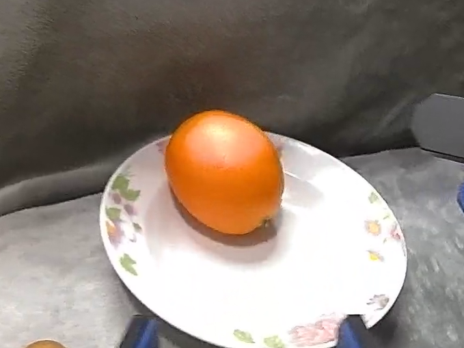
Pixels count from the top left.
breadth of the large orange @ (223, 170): 6 centimetres.
